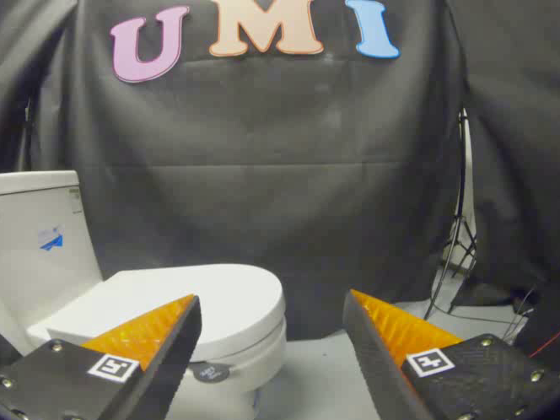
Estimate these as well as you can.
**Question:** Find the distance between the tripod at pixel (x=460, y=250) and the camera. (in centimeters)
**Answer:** 110.2

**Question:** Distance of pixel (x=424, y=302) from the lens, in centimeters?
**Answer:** 107.6

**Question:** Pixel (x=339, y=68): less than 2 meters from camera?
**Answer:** Yes.

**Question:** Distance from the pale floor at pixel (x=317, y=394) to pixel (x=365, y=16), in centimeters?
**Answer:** 140.4

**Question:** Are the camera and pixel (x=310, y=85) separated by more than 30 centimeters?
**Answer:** Yes.

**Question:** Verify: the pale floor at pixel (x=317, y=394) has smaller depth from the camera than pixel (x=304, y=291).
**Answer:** Yes.

